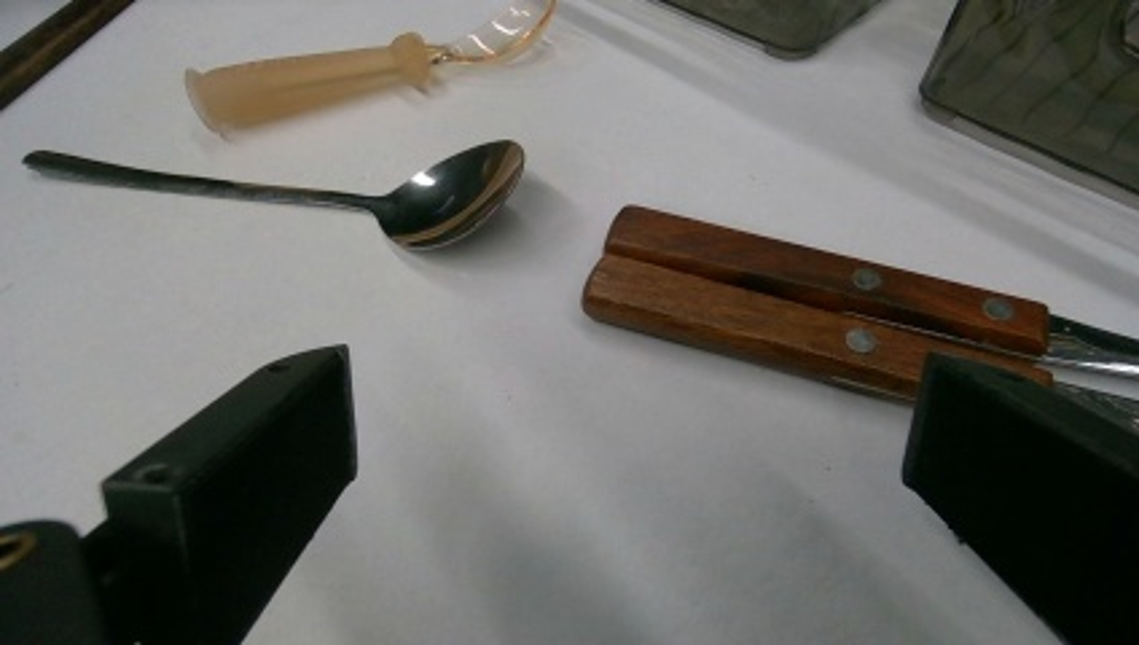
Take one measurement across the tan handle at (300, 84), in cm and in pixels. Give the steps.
True size ~ 7.8 cm
Opposite edges: (194, 103), (430, 62)
Size in pixels = sqrt((430 - 194)**2 + (103 - 62)**2) = 240 px
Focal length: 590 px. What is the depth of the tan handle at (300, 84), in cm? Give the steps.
Distance = focal length * true size / size in pixels = 590 * 7.8 / 240 = 19.2 cm
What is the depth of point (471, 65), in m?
0.210
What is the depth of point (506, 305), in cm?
14.8
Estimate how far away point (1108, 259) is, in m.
0.138
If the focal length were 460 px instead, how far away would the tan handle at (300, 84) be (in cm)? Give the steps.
Distance = focal length * true size / size in pixels = 460 * 7.8 / 240 = 14.9 cm
